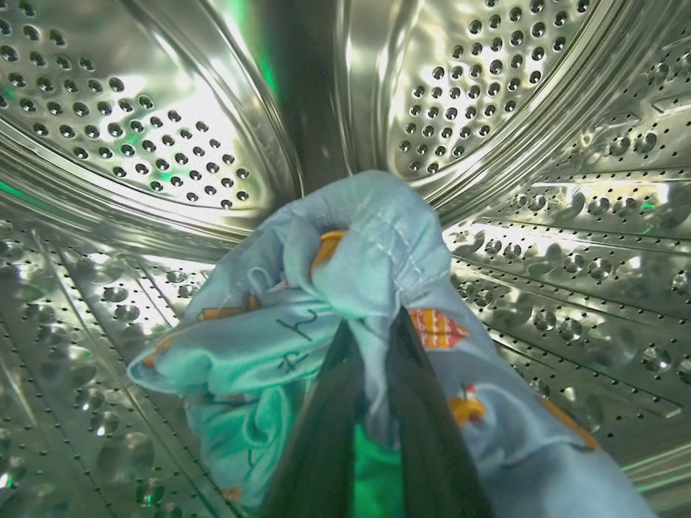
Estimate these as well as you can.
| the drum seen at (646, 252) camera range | 17.8 centimetres |
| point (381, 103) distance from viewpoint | 24.3 centimetres |
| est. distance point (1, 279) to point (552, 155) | 36.8 centimetres |
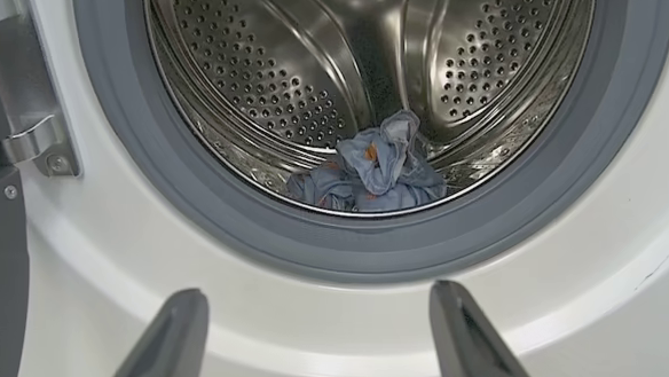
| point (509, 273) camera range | 39.5 centimetres |
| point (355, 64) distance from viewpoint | 68.4 centimetres |
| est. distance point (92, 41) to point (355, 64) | 40.7 centimetres |
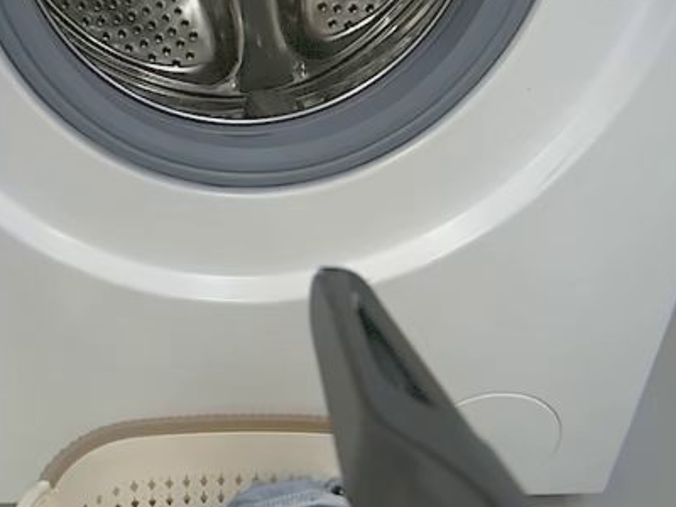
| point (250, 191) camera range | 53.7 centimetres |
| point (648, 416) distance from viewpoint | 82.9 centimetres |
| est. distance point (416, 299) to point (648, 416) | 35.1 centimetres |
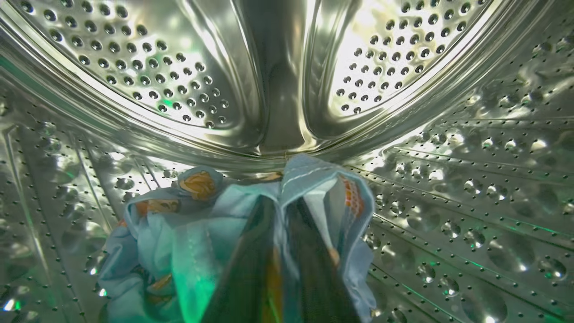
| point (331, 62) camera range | 21.3 centimetres |
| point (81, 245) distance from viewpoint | 14.9 centimetres |
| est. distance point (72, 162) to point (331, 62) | 24.6 centimetres |
